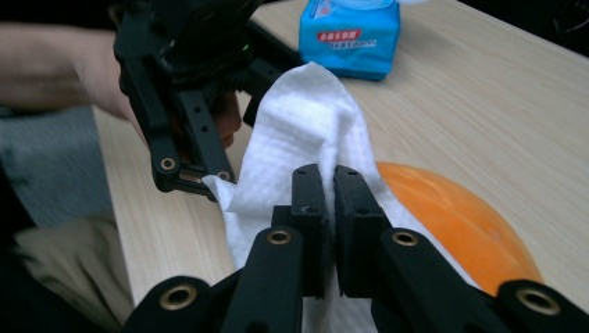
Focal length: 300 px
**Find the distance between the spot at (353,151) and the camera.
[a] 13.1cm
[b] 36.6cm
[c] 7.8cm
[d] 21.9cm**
a

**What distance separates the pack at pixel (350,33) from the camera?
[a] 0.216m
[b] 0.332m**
b

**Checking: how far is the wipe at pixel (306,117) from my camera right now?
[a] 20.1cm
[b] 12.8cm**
b

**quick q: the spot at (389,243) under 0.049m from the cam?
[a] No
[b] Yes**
a

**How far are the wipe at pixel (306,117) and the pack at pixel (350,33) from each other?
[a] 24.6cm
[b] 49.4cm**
a

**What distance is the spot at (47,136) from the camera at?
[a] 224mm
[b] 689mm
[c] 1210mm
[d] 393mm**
c

